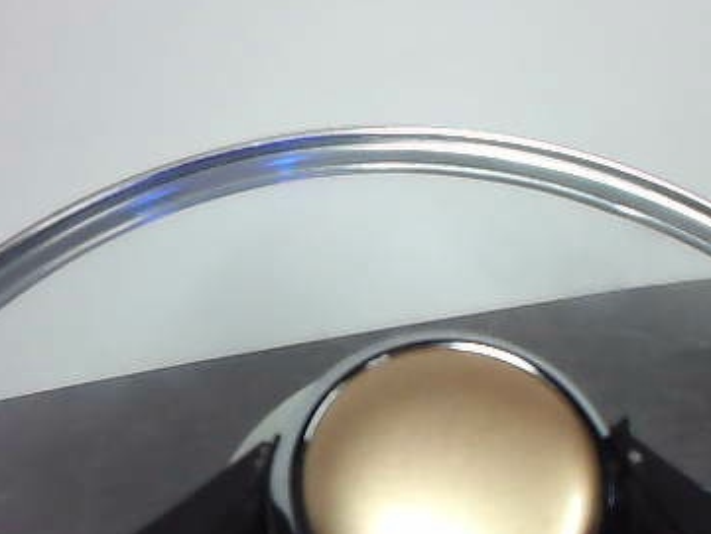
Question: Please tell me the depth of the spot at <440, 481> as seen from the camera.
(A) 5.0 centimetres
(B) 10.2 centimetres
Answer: (B) 10.2 centimetres

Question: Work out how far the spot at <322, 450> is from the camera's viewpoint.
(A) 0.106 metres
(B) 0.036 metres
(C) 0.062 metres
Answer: (A) 0.106 metres

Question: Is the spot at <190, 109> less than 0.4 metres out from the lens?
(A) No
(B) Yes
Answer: (A) No

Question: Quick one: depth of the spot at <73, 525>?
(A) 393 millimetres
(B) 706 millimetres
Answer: (B) 706 millimetres

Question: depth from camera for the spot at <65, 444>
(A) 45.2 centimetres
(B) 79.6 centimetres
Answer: (B) 79.6 centimetres

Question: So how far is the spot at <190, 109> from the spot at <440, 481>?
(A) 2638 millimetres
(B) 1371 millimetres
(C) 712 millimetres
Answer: (C) 712 millimetres

